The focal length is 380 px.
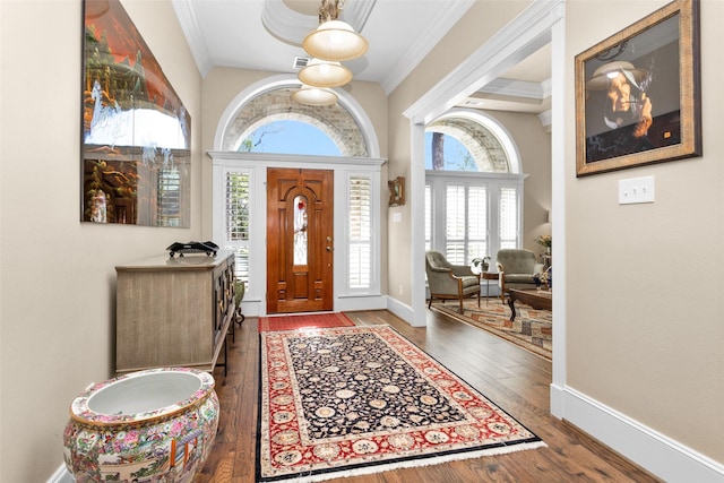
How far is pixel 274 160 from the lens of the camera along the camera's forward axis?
5.38m

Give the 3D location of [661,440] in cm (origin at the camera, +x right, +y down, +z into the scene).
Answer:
(141, 94, 178)

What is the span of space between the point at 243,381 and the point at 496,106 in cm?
644

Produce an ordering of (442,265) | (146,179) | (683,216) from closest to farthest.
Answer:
(683,216) → (146,179) → (442,265)

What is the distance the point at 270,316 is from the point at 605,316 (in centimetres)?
427

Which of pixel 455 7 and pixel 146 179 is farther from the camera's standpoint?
pixel 455 7

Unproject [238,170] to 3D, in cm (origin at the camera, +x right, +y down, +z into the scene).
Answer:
(-173, -100, 528)

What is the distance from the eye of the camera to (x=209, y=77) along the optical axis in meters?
5.17

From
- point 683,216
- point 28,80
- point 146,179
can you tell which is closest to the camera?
point 28,80

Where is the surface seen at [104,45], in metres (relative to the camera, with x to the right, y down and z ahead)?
(-1.31, -1.00, 1.93)

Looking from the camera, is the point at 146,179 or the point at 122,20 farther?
the point at 146,179

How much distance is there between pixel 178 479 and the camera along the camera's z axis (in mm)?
1280

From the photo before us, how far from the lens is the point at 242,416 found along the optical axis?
2400mm

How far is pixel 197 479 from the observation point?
5.83 feet

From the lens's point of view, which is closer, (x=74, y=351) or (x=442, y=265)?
(x=74, y=351)

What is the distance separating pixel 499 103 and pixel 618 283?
5.62 metres

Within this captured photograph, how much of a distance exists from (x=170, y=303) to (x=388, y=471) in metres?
1.43

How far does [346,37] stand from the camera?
279 centimetres

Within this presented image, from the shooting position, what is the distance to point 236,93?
527 centimetres

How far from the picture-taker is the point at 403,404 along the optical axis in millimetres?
2533

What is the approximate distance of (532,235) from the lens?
7.50 meters

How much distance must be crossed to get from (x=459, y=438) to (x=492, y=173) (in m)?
5.98

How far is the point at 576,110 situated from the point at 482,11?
156 cm
